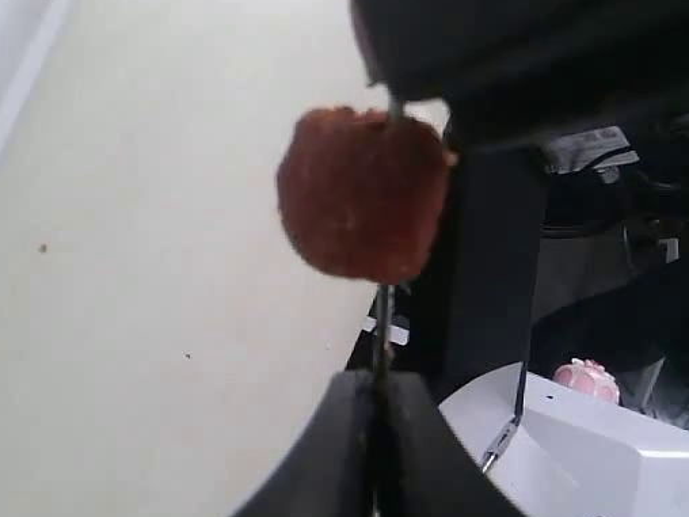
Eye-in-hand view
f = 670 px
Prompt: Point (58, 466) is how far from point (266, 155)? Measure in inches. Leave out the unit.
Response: 6.6

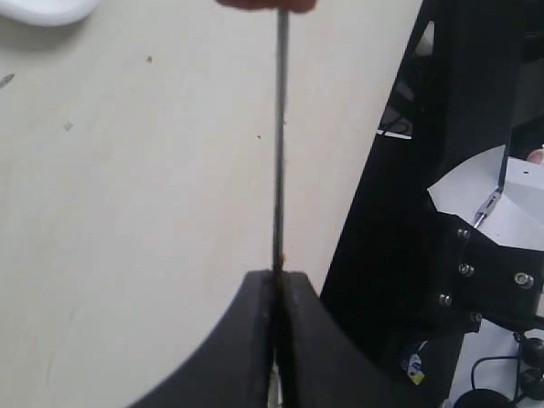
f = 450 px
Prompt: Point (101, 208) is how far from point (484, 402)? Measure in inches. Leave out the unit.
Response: 17.6

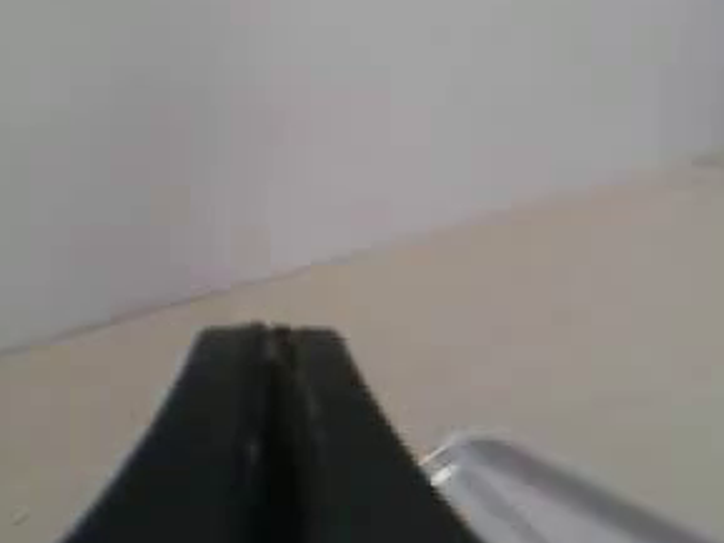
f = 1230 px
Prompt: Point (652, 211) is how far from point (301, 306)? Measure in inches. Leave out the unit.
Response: 11.5

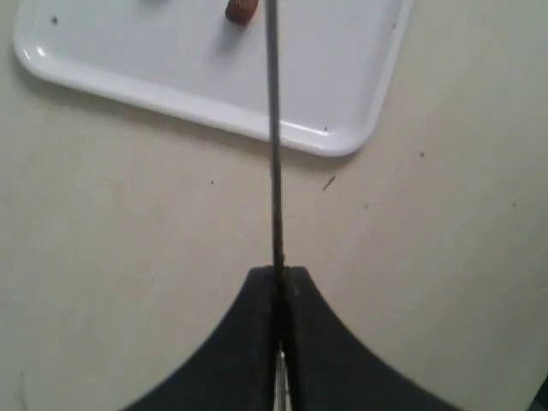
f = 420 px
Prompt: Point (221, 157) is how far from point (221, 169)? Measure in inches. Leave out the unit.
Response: 0.3

